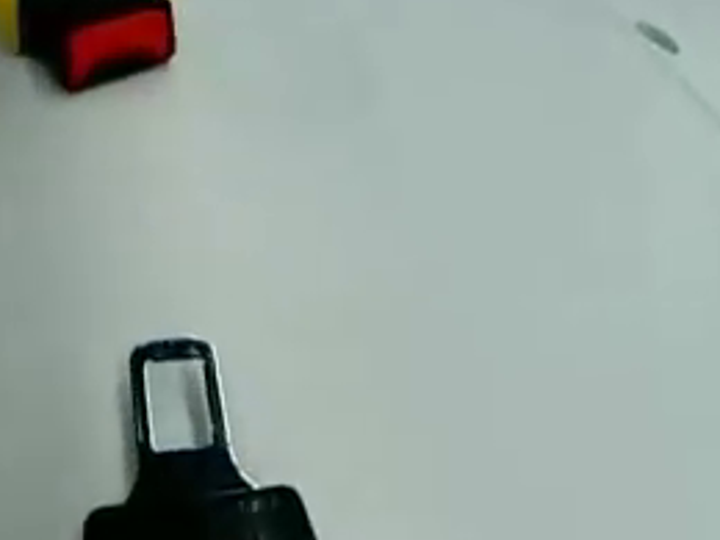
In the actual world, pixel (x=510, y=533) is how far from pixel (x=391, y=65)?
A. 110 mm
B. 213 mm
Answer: B. 213 mm
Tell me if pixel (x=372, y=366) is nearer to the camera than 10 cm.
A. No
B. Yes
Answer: A. No
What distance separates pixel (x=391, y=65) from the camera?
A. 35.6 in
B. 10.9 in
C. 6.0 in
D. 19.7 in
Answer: B. 10.9 in
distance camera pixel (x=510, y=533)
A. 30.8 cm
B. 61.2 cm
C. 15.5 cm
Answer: C. 15.5 cm
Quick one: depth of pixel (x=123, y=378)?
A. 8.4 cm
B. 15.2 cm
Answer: B. 15.2 cm
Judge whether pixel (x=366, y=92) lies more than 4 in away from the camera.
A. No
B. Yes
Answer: B. Yes
